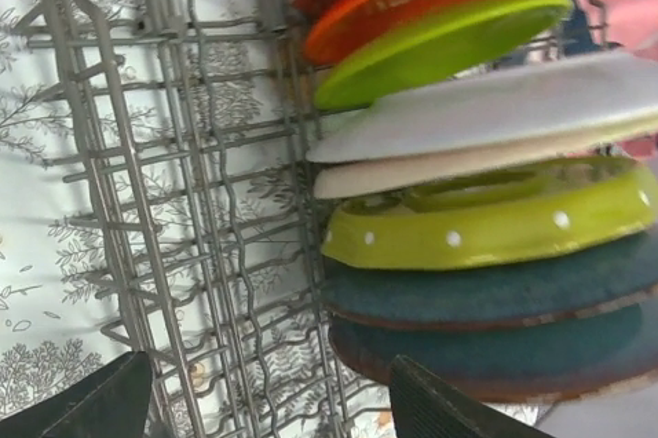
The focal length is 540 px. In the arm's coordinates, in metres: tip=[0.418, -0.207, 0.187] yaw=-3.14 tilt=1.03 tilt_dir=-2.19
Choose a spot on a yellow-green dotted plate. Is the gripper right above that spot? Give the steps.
Yellow-green dotted plate: pixel (563, 205)
Where the gripper would land: (41, 310)
Offset right in the picture ≈ 0.169 m
Offset up in the picture ≈ 0.052 m
Picture right, in the arm's axes = (cos(yaw), sin(yaw)) = (cos(-3.14), sin(-3.14)) = (-1.000, -0.002)
Picture up, in the arm's axes = (-sin(yaw), cos(yaw)) = (0.002, -1.000)
Move = offset right · picture right + offset up · picture up = 0.169 · (-1.000, -0.002) + 0.052 · (0.002, -1.000) = (-0.169, -0.052) m
New position = tip + move = (0.418, -0.207) + (-0.169, -0.052) = (0.249, -0.259) m
Length of the move = √((-0.169)² + (-0.052)²) = 0.177 m
Lined up (within 0.02 m)? 0.177 ≥ 0.02, so no
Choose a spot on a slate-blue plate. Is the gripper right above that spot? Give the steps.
Slate-blue plate: pixel (609, 276)
Where the gripper would land: (41, 310)
Offset right in the picture ≈ 0.183 m
Offset up in the picture ≈ 0.020 m
Picture right, in the arm's axes = (cos(yaw), sin(yaw)) = (cos(-3.14), sin(-3.14)) = (-1.000, -0.002)
Picture up, in the arm's axes = (-sin(yaw), cos(yaw)) = (0.002, -1.000)
Move = offset right · picture right + offset up · picture up = 0.183 · (-1.000, -0.002) + 0.020 · (0.002, -1.000) = (-0.183, -0.020) m
New position = tip + move = (0.418, -0.207) + (-0.183, -0.020) = (0.235, -0.227) m
Length of the move = √((-0.183)² + (-0.020)²) = 0.184 m
Lined up (within 0.02 m)? 0.184 ≥ 0.02, so no
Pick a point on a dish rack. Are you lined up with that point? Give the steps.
Dish rack: pixel (255, 409)
Where the gripper would land: (41, 310)
Offset right in the picture ≈ 0.138 m
Offset up in the picture ≈ -0.078 m
Picture right, in the arm's axes = (cos(yaw), sin(yaw)) = (cos(-3.14), sin(-3.14)) = (-1.000, -0.002)
Picture up, in the arm's axes = (-sin(yaw), cos(yaw)) = (0.002, -1.000)
Move = offset right · picture right + offset up · picture up = 0.138 · (-1.000, -0.002) + (-0.078) · (0.002, -1.000) = (-0.138, 0.078) m
New position = tip + move = (0.418, -0.207) + (-0.138, 0.078) = (0.280, -0.129) m
Length of the move = √((-0.138)² + 0.078²) = 0.159 m
Lined up (within 0.02 m)? 0.159 ≥ 0.02, so no
